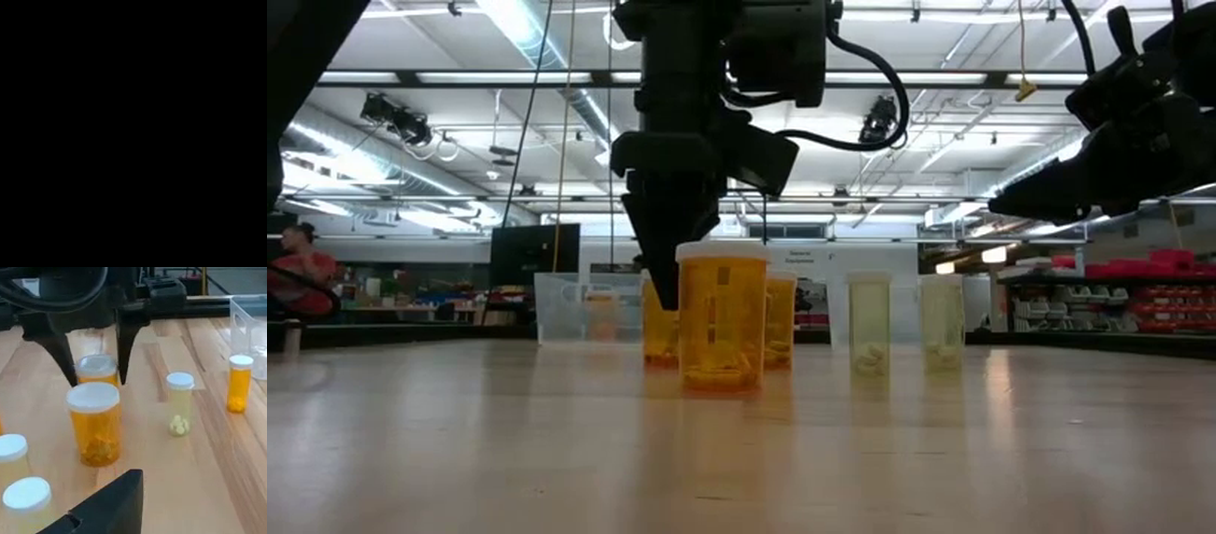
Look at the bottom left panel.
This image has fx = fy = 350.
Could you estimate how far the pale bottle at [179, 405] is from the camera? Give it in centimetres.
Approx. 35.0 cm
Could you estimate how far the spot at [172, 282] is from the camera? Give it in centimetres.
Approx. 32.4 cm
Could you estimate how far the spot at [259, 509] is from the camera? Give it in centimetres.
Approx. 26.9 cm
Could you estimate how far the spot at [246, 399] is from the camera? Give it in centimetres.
Approx. 39.6 cm
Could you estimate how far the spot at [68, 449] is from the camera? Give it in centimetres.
Approx. 35.9 cm
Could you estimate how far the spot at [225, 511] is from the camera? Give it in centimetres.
Approx. 27.1 cm
